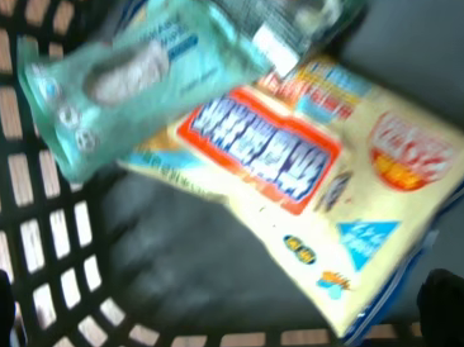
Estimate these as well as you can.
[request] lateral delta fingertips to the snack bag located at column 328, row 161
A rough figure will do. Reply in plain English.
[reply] Measured left/right from the fingertips, the snack bag located at column 328, row 161 sits 6cm to the right.
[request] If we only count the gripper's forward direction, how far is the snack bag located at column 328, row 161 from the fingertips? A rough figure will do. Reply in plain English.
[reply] The along-axis distance from the fingertips to the snack bag located at column 328, row 161 works out to 11cm.
